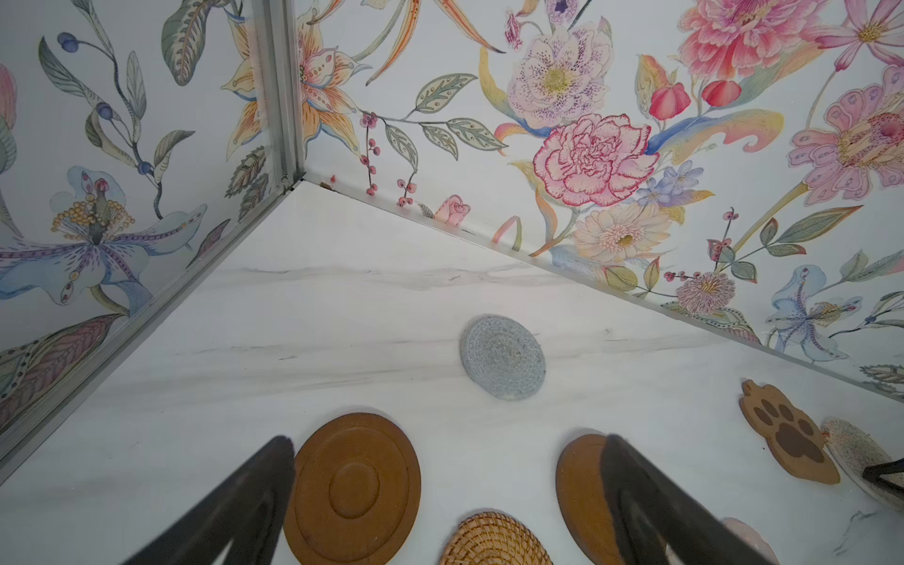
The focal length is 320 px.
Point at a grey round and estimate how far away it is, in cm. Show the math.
Position in the image: (504, 359)
Edges: (467, 329), (540, 386)
Size in pixels = √((540 - 467)² + (386 - 329)²) = 93 px
Actual size ≈ 10.6 cm
Depth = focal length · actual size / size in pixels = 320 · 10.6 / 93 = 36.5 cm
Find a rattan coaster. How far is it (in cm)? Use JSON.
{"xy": [491, 540], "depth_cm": 26.5}
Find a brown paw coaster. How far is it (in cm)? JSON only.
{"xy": [795, 442], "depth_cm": 41.6}
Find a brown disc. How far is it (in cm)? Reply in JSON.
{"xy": [356, 491], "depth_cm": 26.0}
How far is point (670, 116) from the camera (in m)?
0.397
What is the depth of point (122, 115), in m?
0.281
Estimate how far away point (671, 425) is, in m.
0.390
